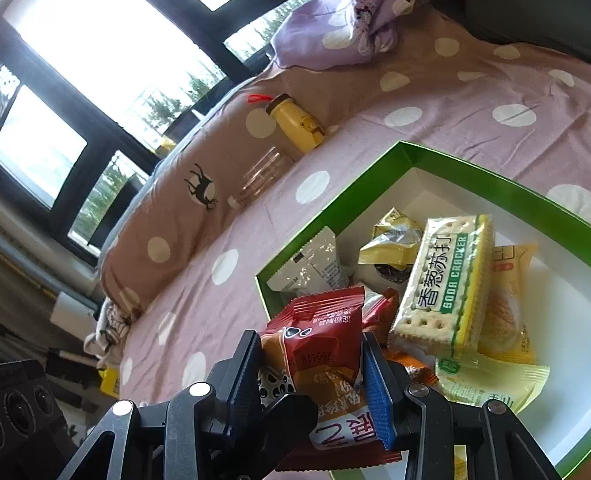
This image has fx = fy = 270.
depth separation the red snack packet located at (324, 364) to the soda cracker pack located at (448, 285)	59 mm
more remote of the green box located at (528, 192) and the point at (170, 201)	the point at (170, 201)
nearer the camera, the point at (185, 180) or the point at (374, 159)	the point at (374, 159)
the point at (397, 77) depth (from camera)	505 mm
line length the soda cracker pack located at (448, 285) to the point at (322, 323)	102 mm
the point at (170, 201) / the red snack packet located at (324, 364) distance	620 mm
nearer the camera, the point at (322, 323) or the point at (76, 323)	the point at (322, 323)
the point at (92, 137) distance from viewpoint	931 mm
